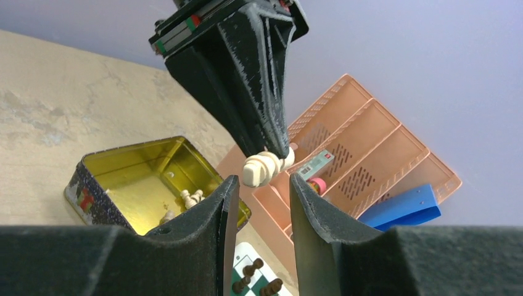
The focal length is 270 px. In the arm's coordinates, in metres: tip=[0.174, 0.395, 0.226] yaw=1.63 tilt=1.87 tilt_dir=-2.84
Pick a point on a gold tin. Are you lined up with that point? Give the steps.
Gold tin: at (129, 179)
Spot straight below the gripper: (263, 179)
Gap right in the image ≈ -0.071 m
Gap up in the image ≈ 0.173 m
Image right, in the arm's axes = (cos(yaw), sin(yaw)) = (cos(1.63), sin(1.63)) = (-0.059, 0.998)
Image up, in the arm's axes = (-sin(yaw), cos(yaw)) = (-0.998, -0.059)
Move = gap right × image right + gap up × image up = -0.071 × (-0.059, 0.998) + 0.173 × (-0.998, -0.059) = (-0.168, -0.081) m
Goal = tip + move = (0.174, 0.395) + (-0.168, -0.081) = (0.006, 0.314) m
Length of the move = √((-0.168)² + (-0.081)²) = 0.187 m
Lined up (within 0.02 m)? 0.187 ≥ 0.02, so no
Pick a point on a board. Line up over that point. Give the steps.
Board: at (245, 254)
Spot straight below the gripper: (263, 179)
Gap right in the image ≈ 0.127 m, after correcting for the viewing angle (in raw pixels, the point is left of the landing spot)
Gap up in the image ≈ 0.153 m, after correcting for the viewing angle (in raw pixels, the point is below the landing spot)
Image right, in the arm's axes = (cos(yaw), sin(yaw)) = (cos(1.63), sin(1.63)) = (-0.059, 0.998)
Image up, in the arm's axes = (-sin(yaw), cos(yaw)) = (-0.998, -0.059)
Move = gap right × image right + gap up × image up = 0.127 × (-0.059, 0.998) + 0.153 × (-0.998, -0.059) = (-0.160, 0.118) m
Goal = tip + move = (0.174, 0.395) + (-0.160, 0.118) = (0.014, 0.513) m
Length of the move = √((-0.160)² + 0.118²) = 0.199 m
Lined up already (within 0.02 m)? 0.199 ≥ 0.02, so no
